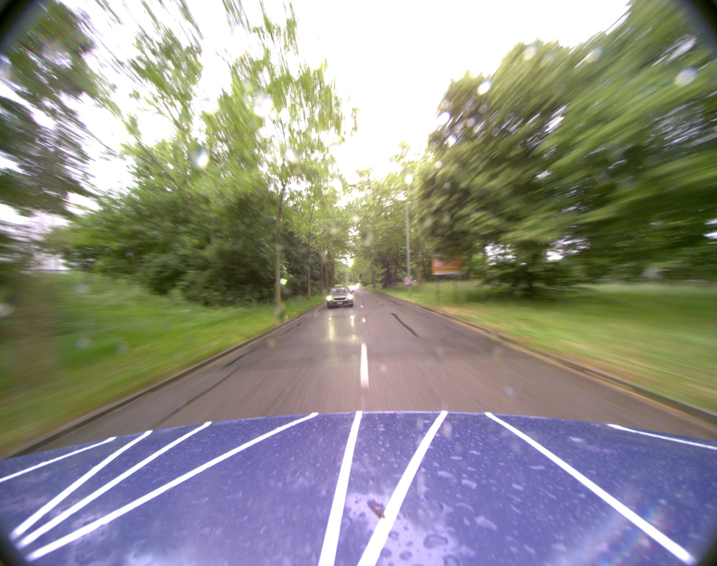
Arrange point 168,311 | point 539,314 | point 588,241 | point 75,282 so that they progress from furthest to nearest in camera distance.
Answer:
point 75,282
point 168,311
point 539,314
point 588,241

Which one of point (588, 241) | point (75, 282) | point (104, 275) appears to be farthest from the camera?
point (104, 275)

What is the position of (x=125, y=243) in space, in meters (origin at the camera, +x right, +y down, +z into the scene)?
(-14.11, -2.53, 15.17)

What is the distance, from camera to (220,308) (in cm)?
1478

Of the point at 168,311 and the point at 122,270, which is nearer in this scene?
the point at 168,311

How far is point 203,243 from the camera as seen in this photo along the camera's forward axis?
15913 millimetres

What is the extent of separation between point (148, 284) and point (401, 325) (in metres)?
15.8

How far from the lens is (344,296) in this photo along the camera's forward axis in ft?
57.7

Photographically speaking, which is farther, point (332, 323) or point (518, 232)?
point (332, 323)

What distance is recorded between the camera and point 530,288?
12004 millimetres

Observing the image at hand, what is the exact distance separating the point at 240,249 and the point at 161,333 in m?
7.38

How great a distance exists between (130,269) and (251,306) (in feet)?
27.3

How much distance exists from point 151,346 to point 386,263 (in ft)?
152

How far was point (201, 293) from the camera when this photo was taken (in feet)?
55.2

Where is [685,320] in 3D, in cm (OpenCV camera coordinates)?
(718, 76, 555)

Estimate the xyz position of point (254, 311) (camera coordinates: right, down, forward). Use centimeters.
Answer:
(-569, 138, 1364)

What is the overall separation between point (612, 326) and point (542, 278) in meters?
6.84

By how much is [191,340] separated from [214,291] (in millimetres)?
8421

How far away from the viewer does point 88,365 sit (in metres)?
5.34

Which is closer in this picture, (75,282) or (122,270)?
(75,282)

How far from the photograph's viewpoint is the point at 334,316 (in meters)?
13.8

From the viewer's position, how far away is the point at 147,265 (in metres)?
15.1

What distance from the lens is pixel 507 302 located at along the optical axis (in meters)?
12.5
